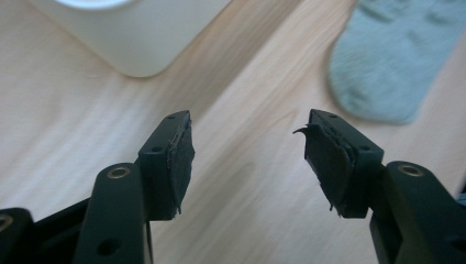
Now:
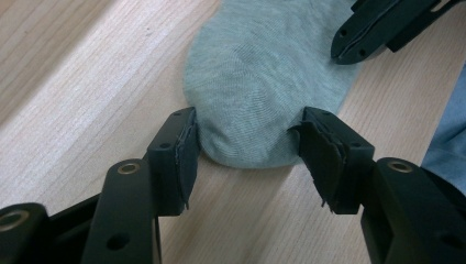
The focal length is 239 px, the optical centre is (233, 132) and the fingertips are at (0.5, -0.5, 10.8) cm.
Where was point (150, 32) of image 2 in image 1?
[304, 40]
